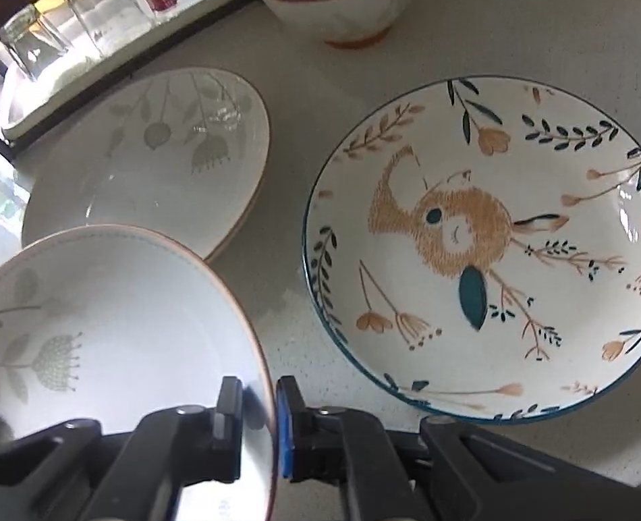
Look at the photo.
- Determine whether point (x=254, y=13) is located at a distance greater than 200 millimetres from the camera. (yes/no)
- yes
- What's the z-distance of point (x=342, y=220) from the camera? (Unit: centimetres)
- Estimated at 25.3 centimetres.
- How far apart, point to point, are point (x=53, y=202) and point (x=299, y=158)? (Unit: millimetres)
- About 177 millimetres.
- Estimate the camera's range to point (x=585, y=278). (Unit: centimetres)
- 21.5 centimetres from the camera.
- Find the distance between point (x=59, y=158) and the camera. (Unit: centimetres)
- I'd estimate 32.4 centimetres.
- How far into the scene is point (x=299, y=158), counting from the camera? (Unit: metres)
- Around 0.302 metres.
